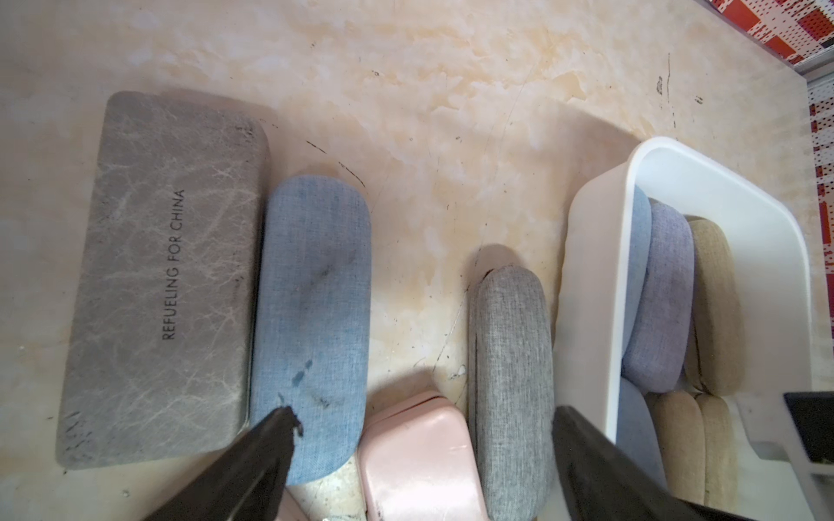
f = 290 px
The straight-line distance between the gripper tips and the pink case seen at (415,456) is 9.7 centimeters.
In the gripper's forward direction, the gap from the tips to the grey fabric case seen at (511,353) measures 8.3 centimeters.
